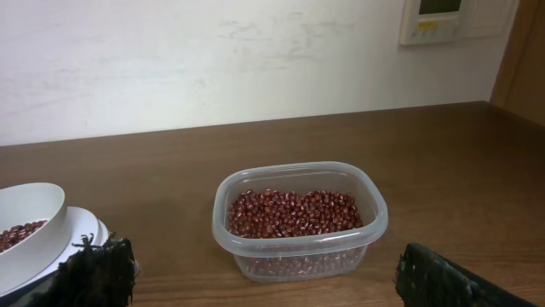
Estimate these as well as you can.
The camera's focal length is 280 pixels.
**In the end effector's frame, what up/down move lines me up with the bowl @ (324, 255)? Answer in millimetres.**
112 millimetres down

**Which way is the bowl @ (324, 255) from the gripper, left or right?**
Right

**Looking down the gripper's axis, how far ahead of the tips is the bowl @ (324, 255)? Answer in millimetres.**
113 millimetres

